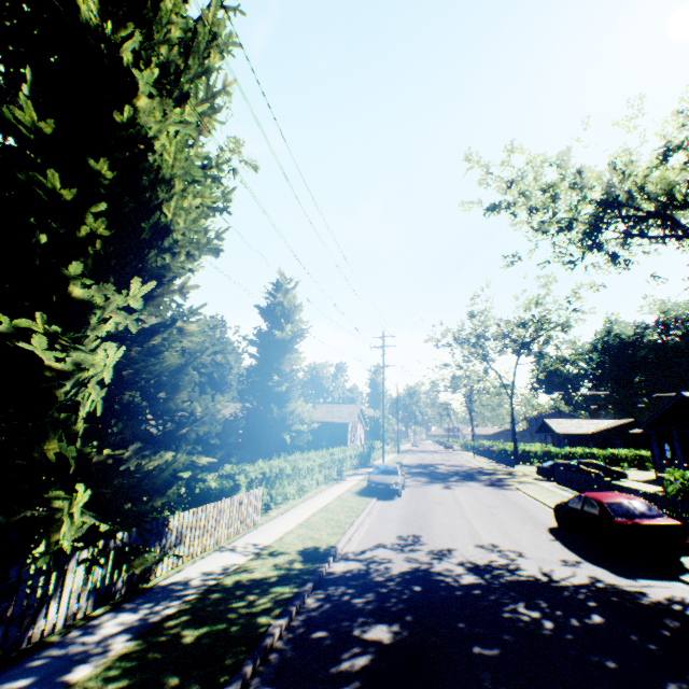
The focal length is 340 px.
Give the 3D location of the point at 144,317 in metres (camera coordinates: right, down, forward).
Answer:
(-4.25, -0.58, 7.34)

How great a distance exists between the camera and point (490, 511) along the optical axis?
1628 cm

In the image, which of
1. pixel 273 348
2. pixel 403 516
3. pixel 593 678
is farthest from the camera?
pixel 273 348

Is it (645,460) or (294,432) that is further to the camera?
(645,460)

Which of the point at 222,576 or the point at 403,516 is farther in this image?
the point at 403,516

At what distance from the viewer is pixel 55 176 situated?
16.6 feet

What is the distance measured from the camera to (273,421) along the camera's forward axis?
3341 cm

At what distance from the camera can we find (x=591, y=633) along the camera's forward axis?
247 inches

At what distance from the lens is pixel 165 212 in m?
7.23

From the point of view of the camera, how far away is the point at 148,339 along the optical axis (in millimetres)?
6688

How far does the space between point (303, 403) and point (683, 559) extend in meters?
27.6

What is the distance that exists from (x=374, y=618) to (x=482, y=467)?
36.2 m

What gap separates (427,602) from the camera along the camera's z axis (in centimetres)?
729

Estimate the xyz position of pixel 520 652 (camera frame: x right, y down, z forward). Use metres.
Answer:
(2.89, 5.07, 5.66)

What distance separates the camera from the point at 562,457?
1810 inches

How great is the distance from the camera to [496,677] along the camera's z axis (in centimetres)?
506

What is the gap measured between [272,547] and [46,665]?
580 cm

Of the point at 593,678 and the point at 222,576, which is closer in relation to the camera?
the point at 593,678

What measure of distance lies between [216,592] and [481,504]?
15.0 m

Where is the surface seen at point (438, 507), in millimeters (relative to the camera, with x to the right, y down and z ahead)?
(4619, 7997, 16891)

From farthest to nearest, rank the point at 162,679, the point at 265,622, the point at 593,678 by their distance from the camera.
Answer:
the point at 265,622, the point at 593,678, the point at 162,679

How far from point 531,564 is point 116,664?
9.83m

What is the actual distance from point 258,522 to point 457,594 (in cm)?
783
